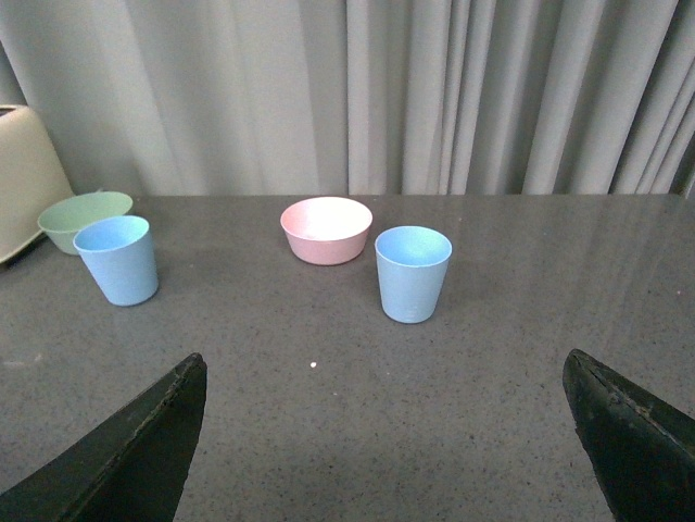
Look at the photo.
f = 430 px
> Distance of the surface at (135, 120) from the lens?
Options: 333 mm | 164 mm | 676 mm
676 mm
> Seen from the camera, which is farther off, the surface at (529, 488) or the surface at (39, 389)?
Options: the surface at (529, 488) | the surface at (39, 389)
the surface at (39, 389)
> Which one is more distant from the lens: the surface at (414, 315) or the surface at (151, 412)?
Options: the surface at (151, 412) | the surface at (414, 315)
the surface at (414, 315)
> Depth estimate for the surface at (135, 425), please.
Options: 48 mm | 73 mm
73 mm
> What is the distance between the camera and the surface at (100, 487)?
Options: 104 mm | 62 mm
62 mm
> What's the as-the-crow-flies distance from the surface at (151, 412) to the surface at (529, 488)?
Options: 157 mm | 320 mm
320 mm
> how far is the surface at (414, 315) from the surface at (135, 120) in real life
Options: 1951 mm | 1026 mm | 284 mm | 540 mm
540 mm
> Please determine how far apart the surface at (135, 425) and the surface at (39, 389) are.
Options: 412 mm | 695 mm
412 mm
